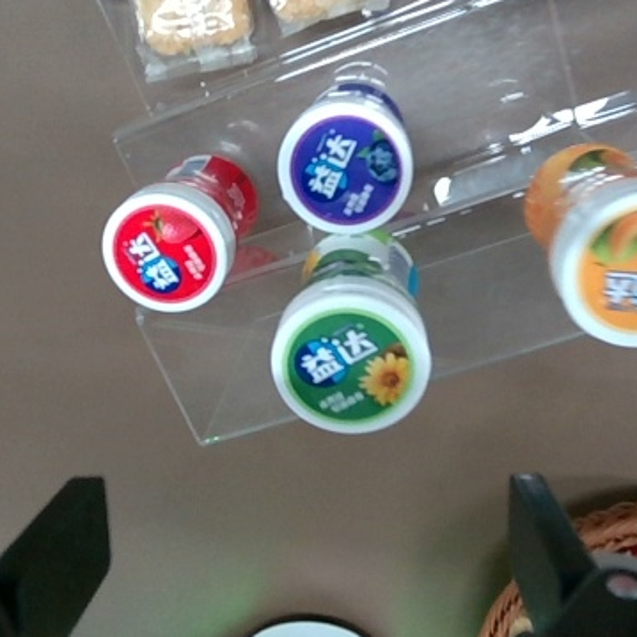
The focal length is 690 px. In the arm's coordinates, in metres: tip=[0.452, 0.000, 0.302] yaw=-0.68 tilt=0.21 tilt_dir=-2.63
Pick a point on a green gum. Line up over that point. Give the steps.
Green gum: pixel (352, 346)
Spot straight below the gripper: (347, 329)
Offset right in the image ≈ 0.001 m
Offset up in the image ≈ -0.007 m
Image right, in the arm's axes = (cos(yaw), sin(yaw)) = (cos(-0.68), sin(-0.68)) = (0.778, -0.629)
Image up, in the arm's axes = (-sin(yaw), cos(yaw)) = (0.629, 0.778)
Move = offset right * image right + offset up * image up = 0.001 * (0.778, -0.629) + (-0.007) * (0.629, 0.778) = (-0.004, -0.006) m
Target = tip + move = (0.452, 0.000) + (-0.004, -0.006) = (0.448, -0.006) m
Length of the move = sqrt((-0.004)^2 + (-0.006)^2) = 0.007 m
Lined up before moving (within 0.02 m)? 0.007 < 0.02, so yes
